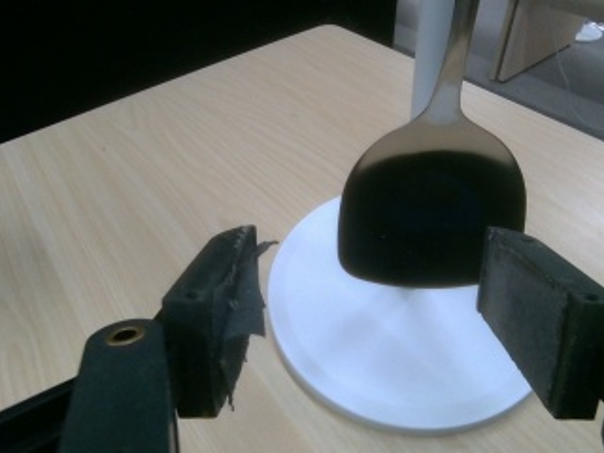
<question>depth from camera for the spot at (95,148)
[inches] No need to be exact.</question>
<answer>Around 18in.</answer>
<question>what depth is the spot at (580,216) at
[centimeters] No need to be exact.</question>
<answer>Roughly 33cm.</answer>
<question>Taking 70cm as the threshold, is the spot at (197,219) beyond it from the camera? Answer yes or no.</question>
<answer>No</answer>
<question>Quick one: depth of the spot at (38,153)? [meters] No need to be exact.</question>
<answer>Depth: 0.47m.</answer>
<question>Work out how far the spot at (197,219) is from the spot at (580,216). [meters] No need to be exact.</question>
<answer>They're about 0.33m apart.</answer>
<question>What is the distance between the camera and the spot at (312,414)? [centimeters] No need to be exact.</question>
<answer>About 25cm.</answer>
